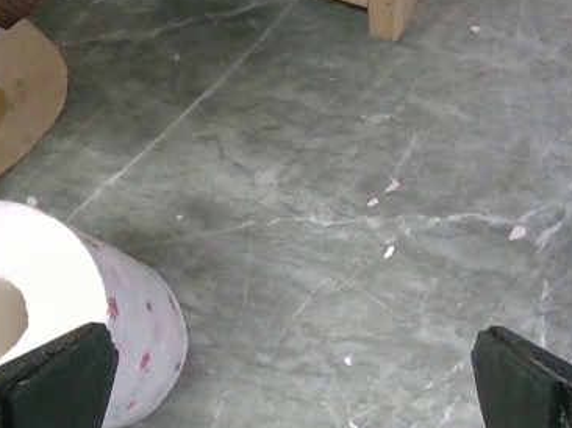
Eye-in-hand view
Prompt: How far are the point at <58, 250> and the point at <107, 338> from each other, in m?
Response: 0.127 m

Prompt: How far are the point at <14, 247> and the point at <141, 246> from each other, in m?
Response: 0.118 m

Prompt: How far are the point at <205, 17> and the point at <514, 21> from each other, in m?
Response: 0.198 m

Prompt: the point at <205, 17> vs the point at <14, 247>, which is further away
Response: The point at <205, 17>

